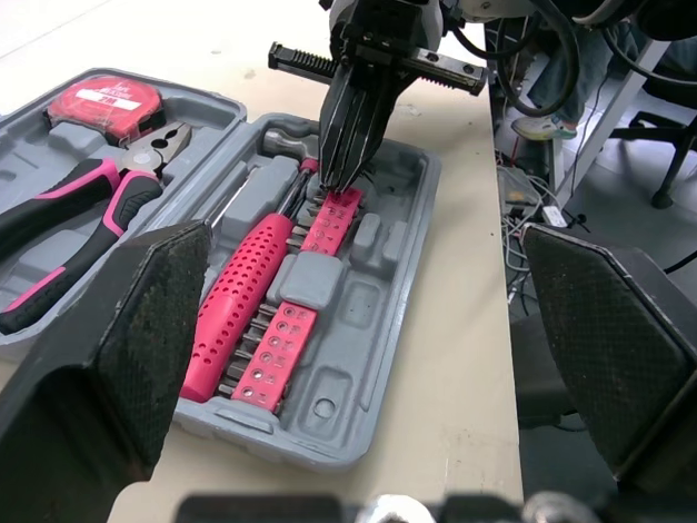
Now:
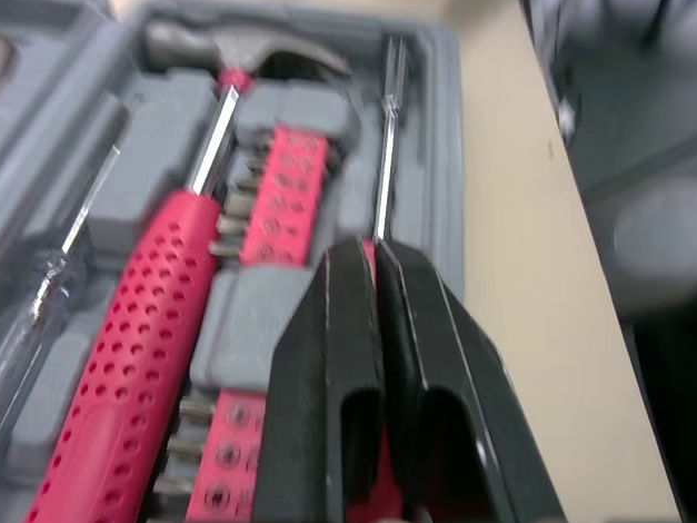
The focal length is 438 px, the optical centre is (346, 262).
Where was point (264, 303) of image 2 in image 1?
[310, 268]
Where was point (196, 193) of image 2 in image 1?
[282, 215]
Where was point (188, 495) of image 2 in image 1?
[258, 341]
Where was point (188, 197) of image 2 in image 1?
[278, 217]
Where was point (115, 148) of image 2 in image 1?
[241, 187]
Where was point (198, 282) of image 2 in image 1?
[277, 254]
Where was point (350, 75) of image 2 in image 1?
[376, 174]
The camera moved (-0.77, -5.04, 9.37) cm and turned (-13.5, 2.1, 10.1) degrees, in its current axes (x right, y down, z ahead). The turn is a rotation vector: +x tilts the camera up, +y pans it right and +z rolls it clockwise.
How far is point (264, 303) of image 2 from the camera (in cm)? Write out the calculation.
Match in image 1: (310, 268)
Lens distortion: small
With the camera's turn undone = (310, 268) rotated by (13.5, -2.1, -10.1) degrees = (285, 171)
Disparity in y = 171 - 303 = -132 px
Pixels from centre = 171 - 262 = -91 px
Depth = (focal length * move down - pixels from centre * move ahead) / disparity = (438 * (-5.04) - (-91) * 9.37) / (-132) = (-2207.52 - (-852.67)) / (-132) = -1354.85 / (-132) = 10.3 cm
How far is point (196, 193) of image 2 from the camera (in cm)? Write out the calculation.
Match in image 1: (282, 215)
Lens distortion: small
With the camera's turn undone = (282, 215) rotated by (13.5, -2.1, -10.1) degrees = (245, 120)
Disparity in y = 120 - 193 = -73 px
Pixels from centre = 120 - 262 = -142 px
Depth = (focal length * move down - pixels from centre * move ahead) / disparity = (438 * (-5.04) - (-142) * 9.37) / (-73) = (-2207.52 - (-1330.54)) / (-73) = -876.98 / (-73) = 12.0 cm
